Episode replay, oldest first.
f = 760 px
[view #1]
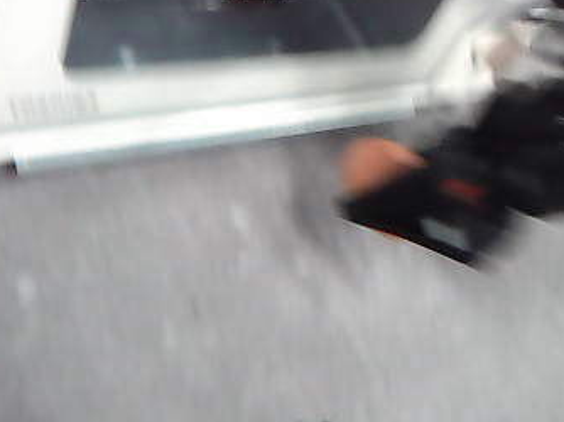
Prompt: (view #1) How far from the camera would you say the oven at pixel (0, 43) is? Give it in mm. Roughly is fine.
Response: 317

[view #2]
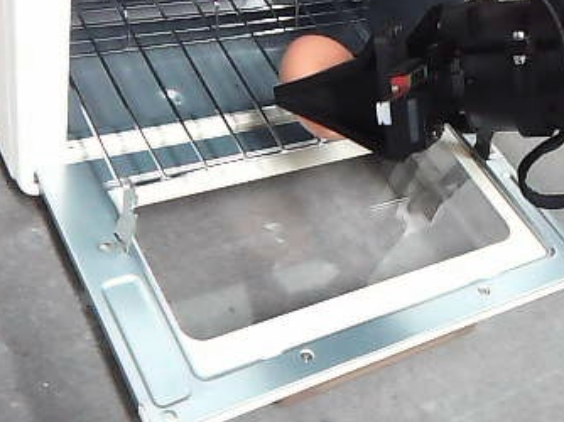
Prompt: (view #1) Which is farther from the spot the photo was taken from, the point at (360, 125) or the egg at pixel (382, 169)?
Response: point at (360, 125)

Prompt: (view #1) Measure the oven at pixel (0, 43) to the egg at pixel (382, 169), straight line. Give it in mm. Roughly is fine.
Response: 184

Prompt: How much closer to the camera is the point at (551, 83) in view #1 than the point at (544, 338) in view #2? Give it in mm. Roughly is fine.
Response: 133

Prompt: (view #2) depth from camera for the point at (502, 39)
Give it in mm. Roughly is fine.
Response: 366

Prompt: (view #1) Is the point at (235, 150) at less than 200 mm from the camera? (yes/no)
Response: no

